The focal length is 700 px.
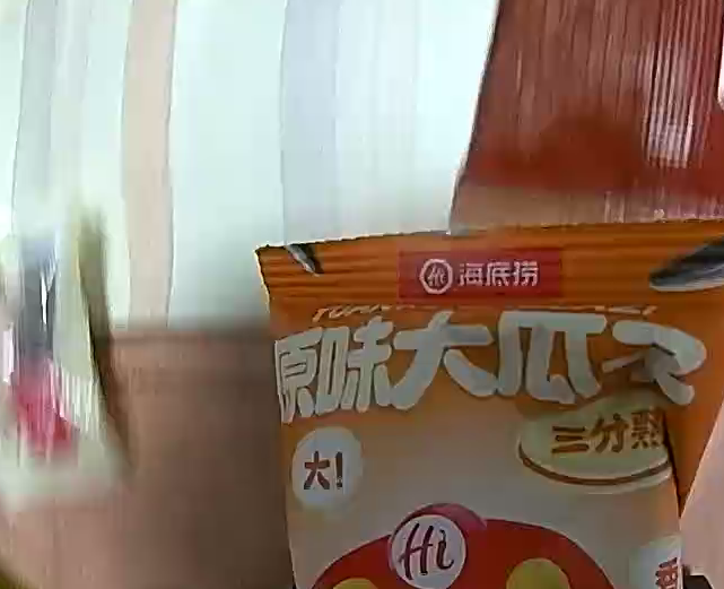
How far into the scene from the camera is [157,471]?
0.537ft

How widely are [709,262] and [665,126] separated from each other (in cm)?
4.4

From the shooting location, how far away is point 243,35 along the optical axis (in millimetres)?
171

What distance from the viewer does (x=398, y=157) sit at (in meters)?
0.152

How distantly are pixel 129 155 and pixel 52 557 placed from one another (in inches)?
4.31

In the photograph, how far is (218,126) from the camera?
0.171 m

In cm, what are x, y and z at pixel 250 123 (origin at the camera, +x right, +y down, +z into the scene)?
(-2.8, -4.2, 16.8)

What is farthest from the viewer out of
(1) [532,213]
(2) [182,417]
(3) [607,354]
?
(2) [182,417]

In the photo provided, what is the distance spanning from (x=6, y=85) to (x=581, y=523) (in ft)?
0.706

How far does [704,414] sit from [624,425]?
0.039 ft

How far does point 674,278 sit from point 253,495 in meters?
0.105

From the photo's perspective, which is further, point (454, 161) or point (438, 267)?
point (454, 161)

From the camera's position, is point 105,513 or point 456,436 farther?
point 105,513

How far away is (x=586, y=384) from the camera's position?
88 mm

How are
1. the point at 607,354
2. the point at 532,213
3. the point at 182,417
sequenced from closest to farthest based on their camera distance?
the point at 607,354
the point at 532,213
the point at 182,417

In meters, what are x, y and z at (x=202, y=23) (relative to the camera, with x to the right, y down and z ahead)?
(-0.045, -0.073, 0.176)

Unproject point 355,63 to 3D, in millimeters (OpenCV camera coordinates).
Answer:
(-3, -54, 159)

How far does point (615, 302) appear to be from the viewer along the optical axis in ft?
0.295

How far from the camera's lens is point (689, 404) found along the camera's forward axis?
85 millimetres

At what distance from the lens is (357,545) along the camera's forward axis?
91 mm

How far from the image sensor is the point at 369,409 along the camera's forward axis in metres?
0.095

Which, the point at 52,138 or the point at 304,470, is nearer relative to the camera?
the point at 304,470

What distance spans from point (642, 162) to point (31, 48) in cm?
18.8
